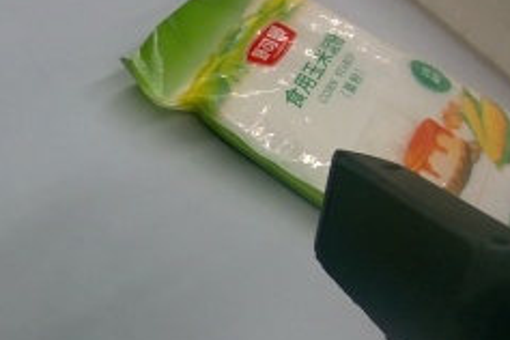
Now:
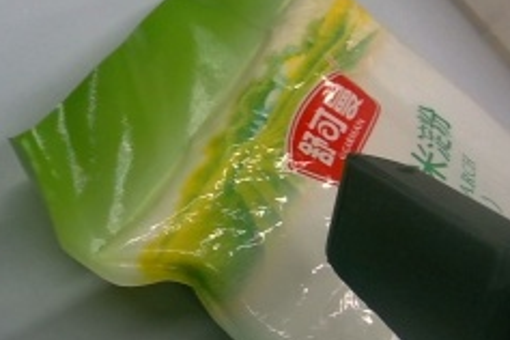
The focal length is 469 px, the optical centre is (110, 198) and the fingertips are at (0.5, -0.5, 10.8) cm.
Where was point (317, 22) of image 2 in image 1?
[268, 1]
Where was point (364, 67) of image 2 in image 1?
[293, 18]
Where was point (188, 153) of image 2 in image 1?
[199, 61]
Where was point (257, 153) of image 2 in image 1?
[230, 59]
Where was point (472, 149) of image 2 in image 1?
[354, 50]
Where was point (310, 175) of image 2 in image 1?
[256, 65]
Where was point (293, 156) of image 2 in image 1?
[248, 58]
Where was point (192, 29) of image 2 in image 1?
[200, 13]
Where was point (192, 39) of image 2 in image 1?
[200, 17]
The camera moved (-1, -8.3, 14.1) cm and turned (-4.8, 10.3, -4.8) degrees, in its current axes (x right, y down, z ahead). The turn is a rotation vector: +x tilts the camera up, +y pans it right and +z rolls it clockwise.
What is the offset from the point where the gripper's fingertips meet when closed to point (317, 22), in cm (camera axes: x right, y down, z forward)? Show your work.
Match in image 1: (268, 1)
Lens distortion: small
With the camera's turn undone = (268, 1) rotated by (4.8, -10.3, 4.8) degrees = (200, -26)
Shift in x = 200 - 317 = -117 px
Pixels from centre = 200 - 110 = 90 px
Depth = (focal length * move right - pixels from centre * move ahead) / shift = (469 * (-1) - 90 * 14.1) / (-117) = (-469 - 1269) / (-117) = -1738 / (-117) = 14.9 cm
Right of the camera = (x - centre x) * depth / focal length = (317 - 110) * 14.9 / 469 = 6.6 cm
Down from the camera = (y - centre y) * depth / focal length = (22 - 198) * 14.9 / 469 = -5.6 cm
From the fingertips = (right, down, depth) - fingertips = (6.6, -5.6, 14.9) - (0.5, -0.5, 10.8) = (6.1, -5.1, 4.1) cm
Between the fingers? no
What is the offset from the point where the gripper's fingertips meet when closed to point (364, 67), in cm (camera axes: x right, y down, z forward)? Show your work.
Match in image 1: (293, 18)
Lens distortion: small
With the camera's turn undone = (293, 18) rotated by (4.8, -10.3, 4.8) degrees = (221, -5)
Shift in x = 221 - 364 = -143 px
Pixels from centre = 221 - 110 = 111 px
Depth = (focal length * move right - pixels from centre * move ahead) / shift = (469 * (-1) - 111 * 14.1) / (-143) = (-469 - 1565.1) / (-143) = -2034.1 / (-143) = 14.2 cm
Right of the camera = (x - centre x) * depth / focal length = (364 - 110) * 14.2 / 469 = 7.7 cm
Down from the camera = (y - centre y) * depth / focal length = (67 - 198) * 14.2 / 469 = -4.0 cm
From the fingertips = (right, down, depth) - fingertips = (7.7, -4.0, 14.2) - (0.5, -0.5, 10.8) = (7.2, -3.5, 3.4) cm
Between the fingers? no
